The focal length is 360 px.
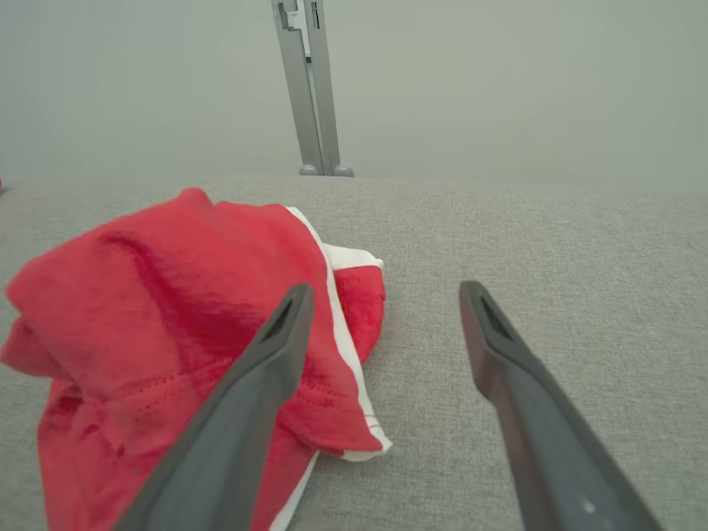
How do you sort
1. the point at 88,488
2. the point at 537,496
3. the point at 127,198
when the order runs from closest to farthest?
the point at 537,496
the point at 88,488
the point at 127,198

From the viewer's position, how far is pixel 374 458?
15.9 cm

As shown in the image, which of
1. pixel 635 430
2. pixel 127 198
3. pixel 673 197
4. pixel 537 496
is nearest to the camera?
pixel 537 496

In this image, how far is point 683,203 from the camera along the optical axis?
0.303 metres

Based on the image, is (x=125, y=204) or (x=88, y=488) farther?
(x=125, y=204)

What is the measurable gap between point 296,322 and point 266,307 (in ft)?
0.119

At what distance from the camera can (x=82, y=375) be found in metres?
0.105

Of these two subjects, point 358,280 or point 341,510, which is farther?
point 358,280

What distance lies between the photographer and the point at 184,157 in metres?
0.755

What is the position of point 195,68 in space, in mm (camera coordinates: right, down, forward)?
(-274, -341, 637)

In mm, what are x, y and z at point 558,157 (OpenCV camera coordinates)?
(351, -185, 603)

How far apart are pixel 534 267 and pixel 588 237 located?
63mm

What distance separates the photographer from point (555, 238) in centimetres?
26.7

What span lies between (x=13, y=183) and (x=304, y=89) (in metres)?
0.424

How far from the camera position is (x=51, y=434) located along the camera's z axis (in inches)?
6.21

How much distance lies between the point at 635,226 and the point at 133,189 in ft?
1.539

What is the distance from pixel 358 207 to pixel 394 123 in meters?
0.368

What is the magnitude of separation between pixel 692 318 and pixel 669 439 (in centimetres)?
9.0

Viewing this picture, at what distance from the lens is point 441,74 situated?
56.2 cm

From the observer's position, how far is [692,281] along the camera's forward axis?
0.224 metres

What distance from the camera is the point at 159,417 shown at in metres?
0.108

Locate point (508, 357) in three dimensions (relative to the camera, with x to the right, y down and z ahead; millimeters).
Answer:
(34, 20, 79)

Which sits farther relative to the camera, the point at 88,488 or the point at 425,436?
the point at 425,436
